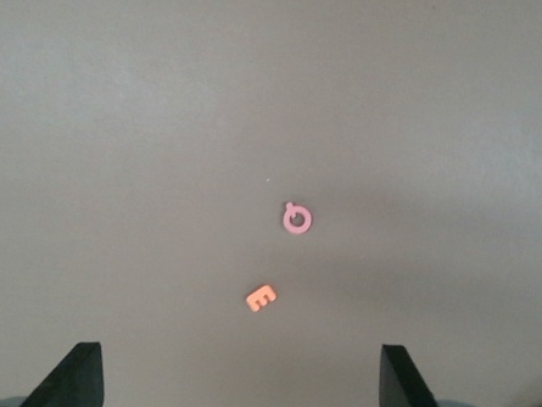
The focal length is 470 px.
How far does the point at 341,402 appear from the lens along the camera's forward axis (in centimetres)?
59.6

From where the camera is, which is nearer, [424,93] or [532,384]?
[424,93]

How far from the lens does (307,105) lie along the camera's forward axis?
0.548m

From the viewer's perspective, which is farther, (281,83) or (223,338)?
(223,338)

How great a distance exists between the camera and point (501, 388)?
59.7 centimetres

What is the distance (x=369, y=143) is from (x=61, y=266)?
39.7 centimetres

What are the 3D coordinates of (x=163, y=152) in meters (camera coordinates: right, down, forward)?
(-0.126, -0.059, 0.553)

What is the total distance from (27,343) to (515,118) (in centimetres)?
65.0

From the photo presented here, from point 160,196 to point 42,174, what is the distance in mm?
142

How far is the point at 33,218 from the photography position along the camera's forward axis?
0.560 metres

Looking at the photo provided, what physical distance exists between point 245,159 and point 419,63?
0.758 ft

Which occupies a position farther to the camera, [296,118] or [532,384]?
[532,384]

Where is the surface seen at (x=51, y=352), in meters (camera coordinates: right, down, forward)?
(-0.271, 0.184, 0.582)

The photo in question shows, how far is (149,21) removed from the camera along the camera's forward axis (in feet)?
1.750

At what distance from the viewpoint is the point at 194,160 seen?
55.4 centimetres

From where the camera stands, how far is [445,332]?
1.925 feet

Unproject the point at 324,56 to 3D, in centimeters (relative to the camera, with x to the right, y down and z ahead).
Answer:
(6.2, -17.0, 54.2)

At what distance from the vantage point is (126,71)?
1.771 feet

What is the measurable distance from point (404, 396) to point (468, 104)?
0.502m

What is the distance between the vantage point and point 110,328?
0.579 meters

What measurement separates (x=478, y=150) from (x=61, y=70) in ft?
1.630
